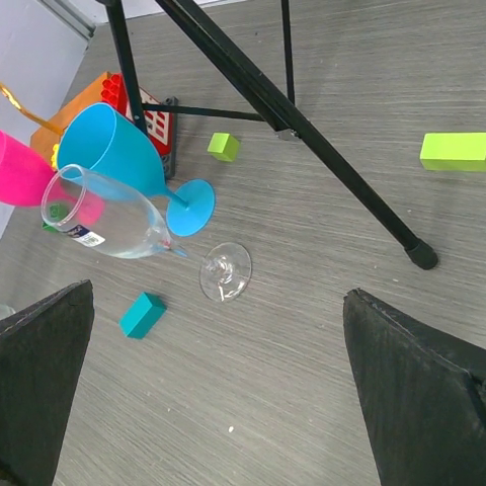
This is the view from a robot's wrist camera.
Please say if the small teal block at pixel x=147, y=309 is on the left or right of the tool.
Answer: left
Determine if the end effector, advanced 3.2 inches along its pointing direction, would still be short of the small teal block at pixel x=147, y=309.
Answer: yes
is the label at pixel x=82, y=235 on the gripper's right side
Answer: no
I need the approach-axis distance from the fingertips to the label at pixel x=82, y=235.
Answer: 126 millimeters
